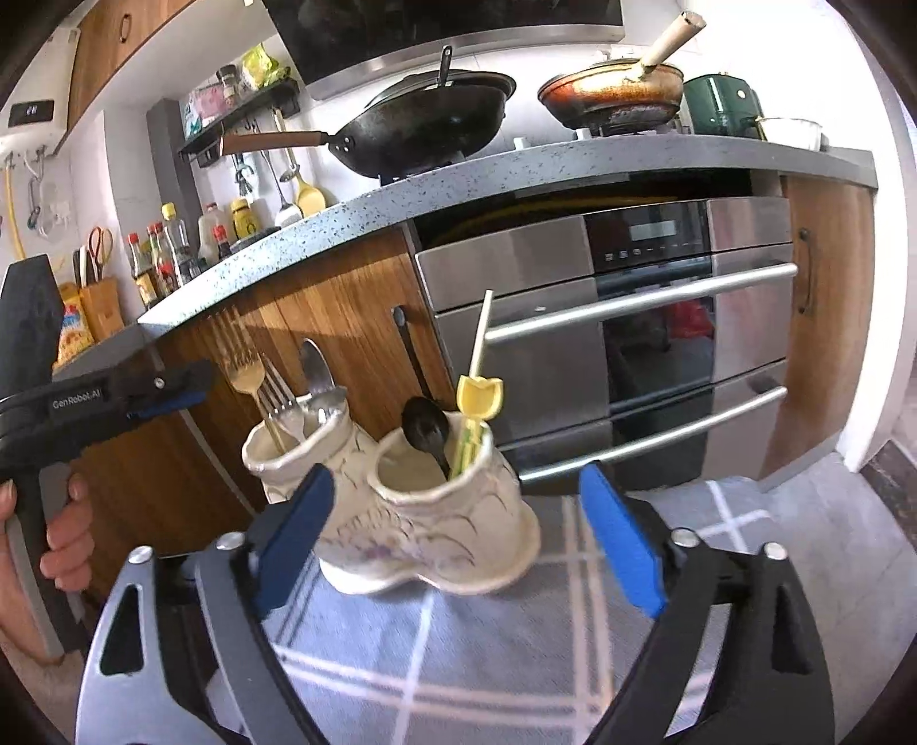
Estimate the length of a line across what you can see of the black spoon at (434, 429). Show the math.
Actual size: about 3.0 cm
Edge pixels: (416, 449), (447, 417)
Apparent size = sqrt((447 - 416)^2 + (449 - 417)^2) = 45 px
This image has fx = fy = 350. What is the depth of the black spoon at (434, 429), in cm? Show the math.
Depth = focal length * actual size / apparent size = 350 * 3.0 / 45 = 23.3 cm
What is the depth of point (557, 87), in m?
0.467
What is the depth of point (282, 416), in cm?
23.9
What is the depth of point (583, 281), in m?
0.394
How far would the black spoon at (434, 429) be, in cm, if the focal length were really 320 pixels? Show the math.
Depth = focal length * actual size / apparent size = 320 * 3.0 / 45 = 21.3 cm
